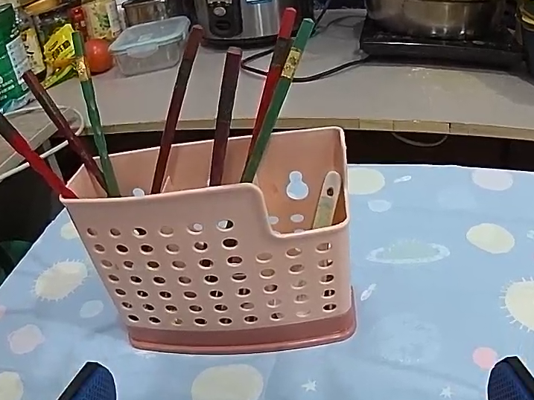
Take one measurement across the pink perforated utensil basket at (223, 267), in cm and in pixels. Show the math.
Actual size ≈ 16.1 cm
Edges: (200, 141), (224, 353)
Apparent size = sqrt((224 - 200)^2 + (353 - 141)^2) = 213 px
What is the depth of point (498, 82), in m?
0.659
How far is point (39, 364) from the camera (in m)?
0.346
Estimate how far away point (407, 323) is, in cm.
35.0
